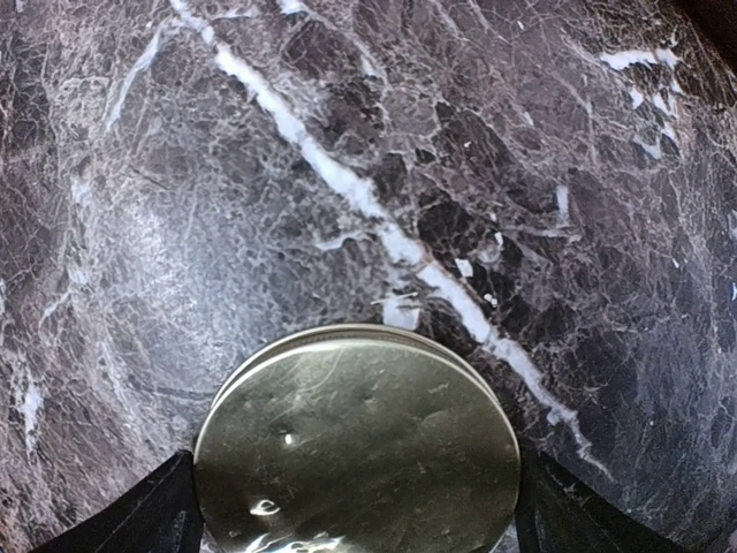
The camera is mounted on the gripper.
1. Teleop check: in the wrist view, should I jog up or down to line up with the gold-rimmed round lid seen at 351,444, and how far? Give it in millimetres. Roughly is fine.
Up: 16 mm.
